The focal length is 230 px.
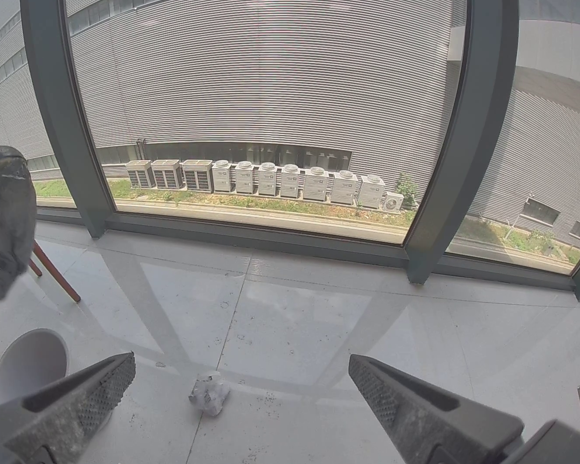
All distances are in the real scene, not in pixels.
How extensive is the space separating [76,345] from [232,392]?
1.737 feet

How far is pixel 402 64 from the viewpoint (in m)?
0.595

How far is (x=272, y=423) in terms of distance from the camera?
0.431 metres

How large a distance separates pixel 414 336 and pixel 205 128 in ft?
3.250

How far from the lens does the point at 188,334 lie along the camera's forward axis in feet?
1.898

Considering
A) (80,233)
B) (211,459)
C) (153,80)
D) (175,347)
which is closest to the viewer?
(211,459)

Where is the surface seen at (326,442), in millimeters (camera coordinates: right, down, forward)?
(108, 482, 408)

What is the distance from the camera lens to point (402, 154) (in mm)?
755

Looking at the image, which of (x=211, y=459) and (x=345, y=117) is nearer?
(x=211, y=459)

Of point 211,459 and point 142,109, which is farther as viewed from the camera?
point 142,109

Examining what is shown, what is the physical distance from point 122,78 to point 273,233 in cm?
88.5

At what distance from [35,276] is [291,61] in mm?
1344

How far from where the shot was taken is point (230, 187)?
0.915 metres

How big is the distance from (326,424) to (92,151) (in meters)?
1.310

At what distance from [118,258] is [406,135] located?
118.5 centimetres

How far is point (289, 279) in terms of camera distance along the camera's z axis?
0.786 meters

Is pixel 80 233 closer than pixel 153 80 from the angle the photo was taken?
No

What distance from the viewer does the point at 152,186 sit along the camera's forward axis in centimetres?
90.8

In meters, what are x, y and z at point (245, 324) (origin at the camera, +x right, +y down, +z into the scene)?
(-0.126, 0.275, 0.630)

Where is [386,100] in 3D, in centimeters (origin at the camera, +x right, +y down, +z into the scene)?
(31.6, -41.4, 66.2)

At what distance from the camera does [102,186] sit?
83.2cm

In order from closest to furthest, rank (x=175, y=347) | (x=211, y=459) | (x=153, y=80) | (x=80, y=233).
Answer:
(x=211, y=459)
(x=175, y=347)
(x=153, y=80)
(x=80, y=233)

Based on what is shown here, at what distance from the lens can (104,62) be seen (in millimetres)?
591
